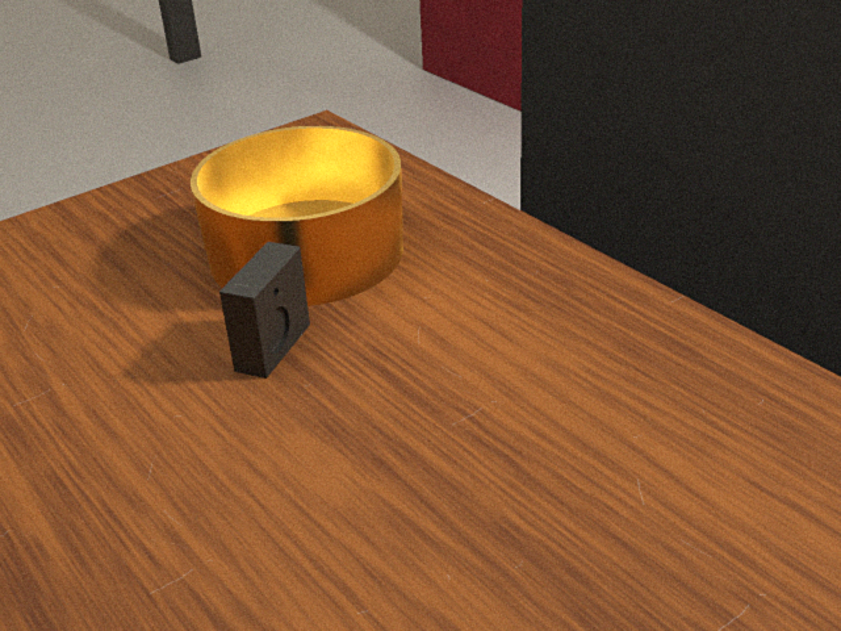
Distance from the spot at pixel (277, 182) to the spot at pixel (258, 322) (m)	0.217
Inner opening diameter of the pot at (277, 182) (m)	0.141
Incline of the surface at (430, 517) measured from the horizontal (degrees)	0
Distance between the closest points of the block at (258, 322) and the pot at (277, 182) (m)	0.013
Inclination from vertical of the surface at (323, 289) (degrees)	3
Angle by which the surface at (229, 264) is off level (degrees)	88
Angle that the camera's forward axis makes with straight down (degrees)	56
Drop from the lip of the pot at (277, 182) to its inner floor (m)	0.061
